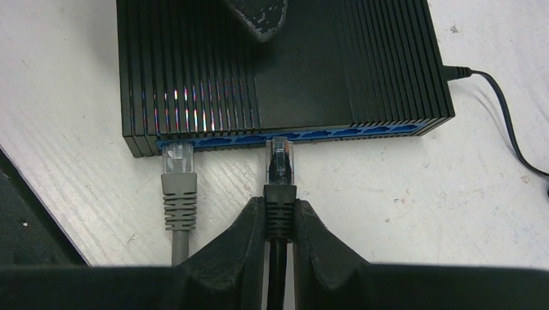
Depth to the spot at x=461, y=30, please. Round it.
21 centimeters.
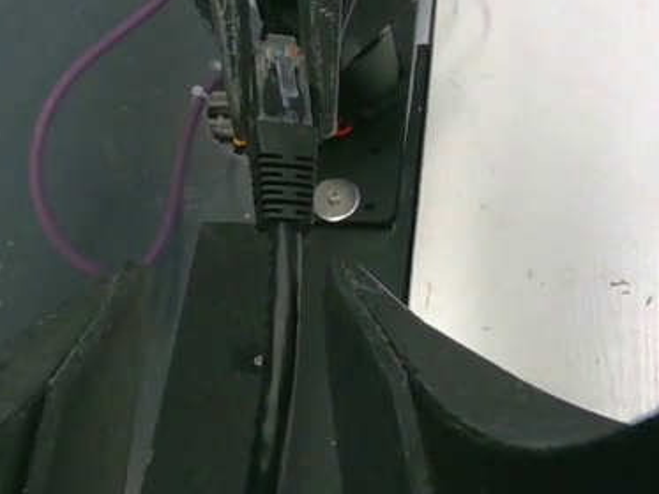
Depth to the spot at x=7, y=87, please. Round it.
59 centimeters.
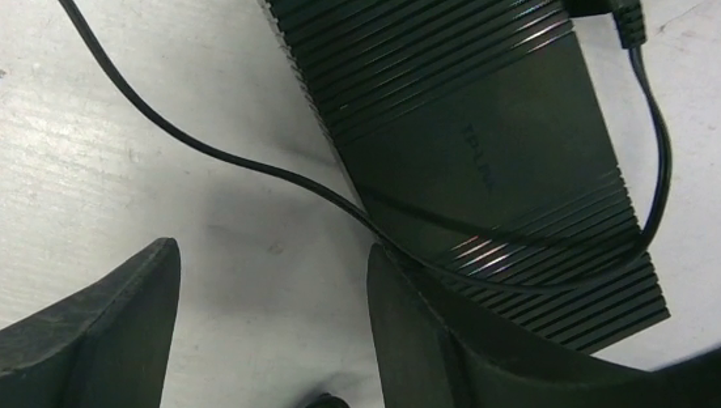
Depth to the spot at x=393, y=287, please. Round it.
12 centimeters.
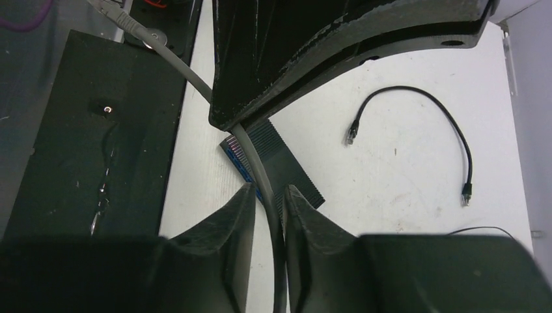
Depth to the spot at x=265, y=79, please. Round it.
12 centimeters.
